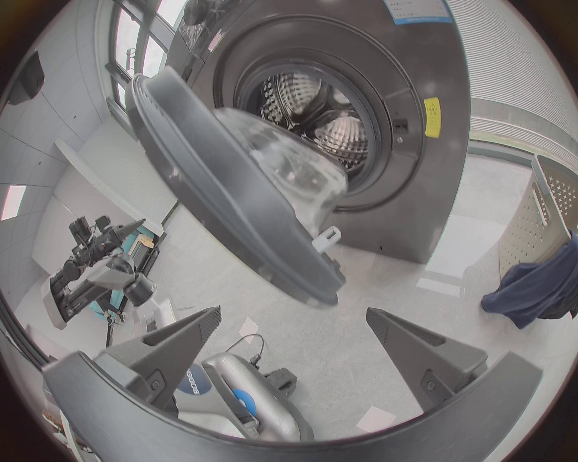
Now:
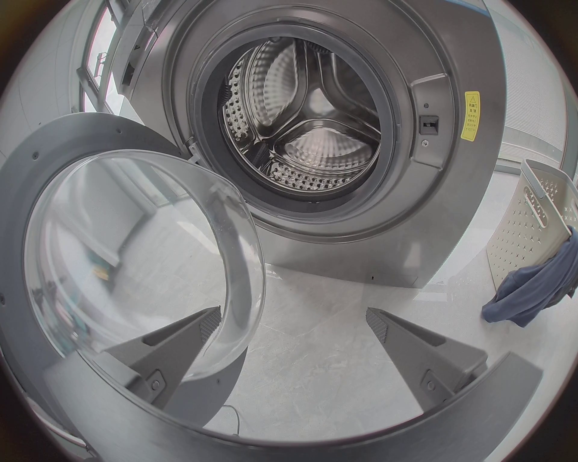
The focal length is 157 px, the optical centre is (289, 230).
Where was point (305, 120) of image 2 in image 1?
[330, 110]
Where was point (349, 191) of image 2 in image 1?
[356, 173]
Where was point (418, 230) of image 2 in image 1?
[408, 206]
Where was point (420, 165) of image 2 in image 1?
[400, 156]
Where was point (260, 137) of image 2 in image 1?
[293, 124]
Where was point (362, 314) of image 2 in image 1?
[370, 279]
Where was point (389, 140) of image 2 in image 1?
[372, 139]
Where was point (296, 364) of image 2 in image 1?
[310, 314]
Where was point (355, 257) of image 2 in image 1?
[364, 227]
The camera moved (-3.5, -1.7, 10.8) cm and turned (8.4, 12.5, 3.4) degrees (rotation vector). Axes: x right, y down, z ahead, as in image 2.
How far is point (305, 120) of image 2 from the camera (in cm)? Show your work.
Same point in image 1: (330, 110)
Lens distortion: too large to triangulate
Depth by eye ≈ 40.5 cm
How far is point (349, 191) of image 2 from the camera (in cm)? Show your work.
Same point in image 1: (356, 173)
Lens distortion: too large to triangulate
Depth by eye ≈ 26.1 cm
